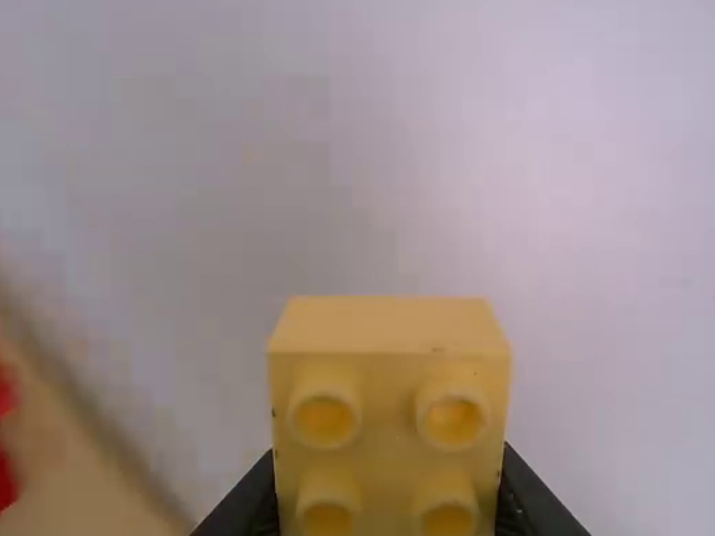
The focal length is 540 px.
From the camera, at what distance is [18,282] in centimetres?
16.5

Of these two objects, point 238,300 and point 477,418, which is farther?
point 238,300

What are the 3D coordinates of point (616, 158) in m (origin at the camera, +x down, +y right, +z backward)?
(-0.031, 0.074, -0.149)

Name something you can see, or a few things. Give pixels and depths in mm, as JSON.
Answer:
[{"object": "yellow block", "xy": [391, 418], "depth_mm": 72}]

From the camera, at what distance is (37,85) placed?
15.2 centimetres

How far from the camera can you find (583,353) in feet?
0.531

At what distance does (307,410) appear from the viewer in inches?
2.81

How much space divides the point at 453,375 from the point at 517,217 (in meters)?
0.095

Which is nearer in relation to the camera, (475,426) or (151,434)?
(475,426)

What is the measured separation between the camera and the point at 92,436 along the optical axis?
0.567 feet

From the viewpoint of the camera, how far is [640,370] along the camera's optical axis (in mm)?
162

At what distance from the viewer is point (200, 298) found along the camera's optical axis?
0.163 metres

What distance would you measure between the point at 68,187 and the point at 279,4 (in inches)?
3.12

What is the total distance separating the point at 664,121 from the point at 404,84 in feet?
0.242

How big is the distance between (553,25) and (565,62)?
0.010 metres

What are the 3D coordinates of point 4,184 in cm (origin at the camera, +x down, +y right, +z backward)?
(-2.4, -10.1, -15.9)

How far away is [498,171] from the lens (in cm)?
15.1
